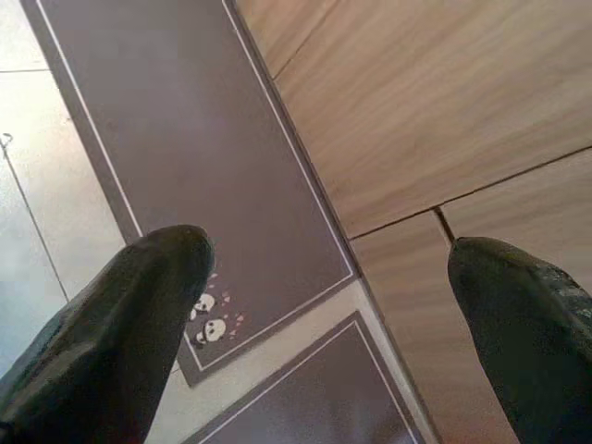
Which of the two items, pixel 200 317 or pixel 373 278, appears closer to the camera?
pixel 200 317

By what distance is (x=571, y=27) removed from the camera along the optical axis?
15.54 inches

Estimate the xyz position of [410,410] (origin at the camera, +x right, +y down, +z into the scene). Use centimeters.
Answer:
(25.9, 43.1, 83.7)

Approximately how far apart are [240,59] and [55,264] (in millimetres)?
592

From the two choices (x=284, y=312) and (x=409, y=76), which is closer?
(x=409, y=76)

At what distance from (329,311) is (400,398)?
259 millimetres

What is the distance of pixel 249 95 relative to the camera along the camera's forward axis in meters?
0.872

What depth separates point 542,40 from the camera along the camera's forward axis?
417 millimetres

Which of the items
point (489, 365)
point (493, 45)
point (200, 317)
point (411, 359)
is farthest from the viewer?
point (411, 359)

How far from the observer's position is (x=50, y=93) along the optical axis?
664mm

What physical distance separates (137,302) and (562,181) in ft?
1.716

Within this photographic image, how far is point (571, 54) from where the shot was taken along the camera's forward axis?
1.317 feet

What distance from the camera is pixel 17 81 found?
64.5 centimetres

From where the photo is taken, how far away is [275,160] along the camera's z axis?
852mm

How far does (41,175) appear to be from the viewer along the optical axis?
61.8 centimetres

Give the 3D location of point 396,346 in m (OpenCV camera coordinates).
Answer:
(0.224, 0.283, 0.824)

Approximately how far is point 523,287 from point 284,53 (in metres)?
0.840
